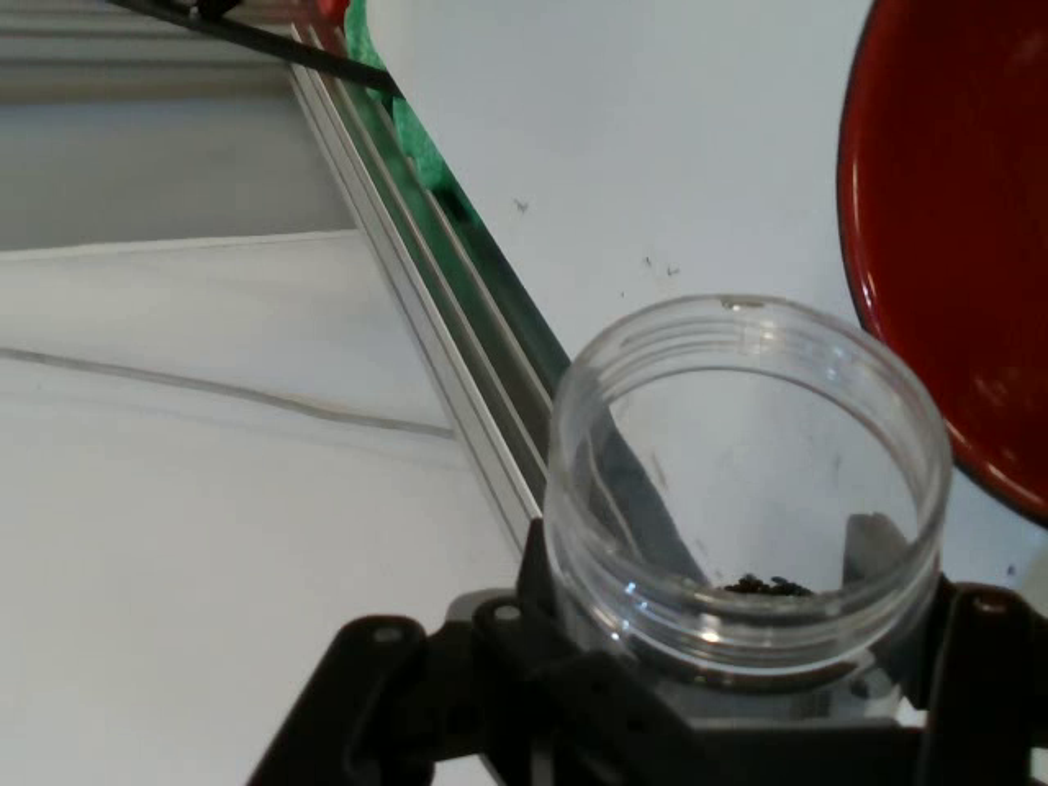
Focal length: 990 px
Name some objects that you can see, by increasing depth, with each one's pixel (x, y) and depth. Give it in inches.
1. red plate: [944, 161], 9.9 in
2. green cloth: [433, 171], 33.0 in

